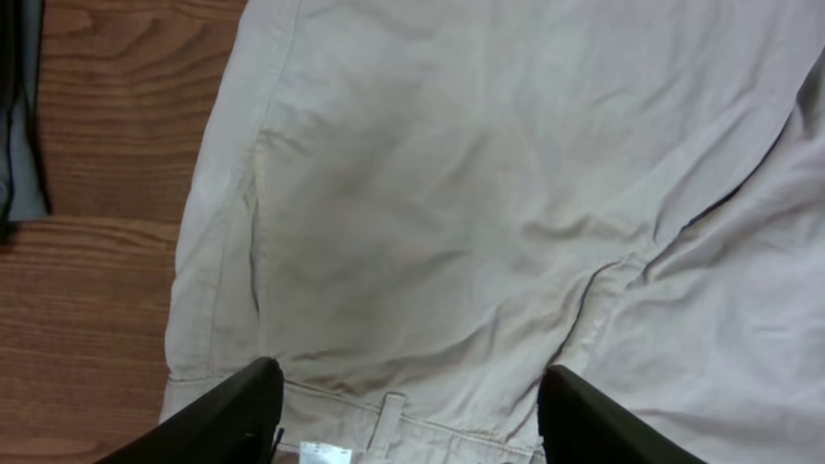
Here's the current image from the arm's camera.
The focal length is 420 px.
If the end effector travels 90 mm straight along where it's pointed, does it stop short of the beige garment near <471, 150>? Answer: yes
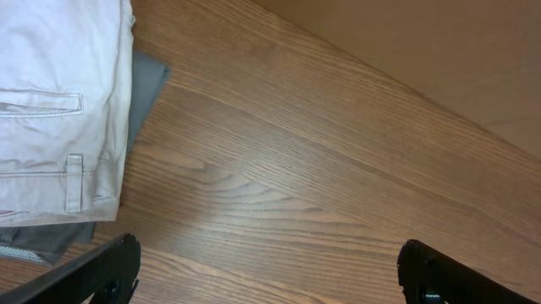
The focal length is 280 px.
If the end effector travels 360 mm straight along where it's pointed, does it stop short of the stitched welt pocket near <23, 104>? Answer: no
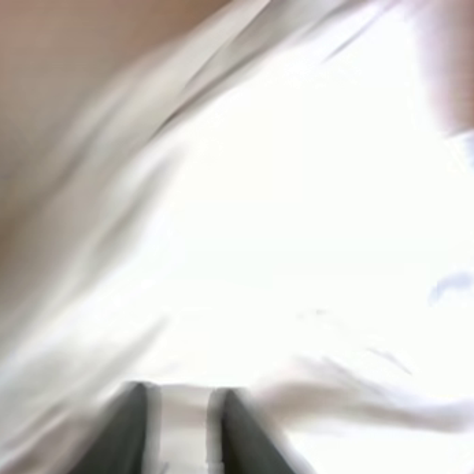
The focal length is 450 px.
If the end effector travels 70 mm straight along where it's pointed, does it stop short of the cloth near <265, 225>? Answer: yes
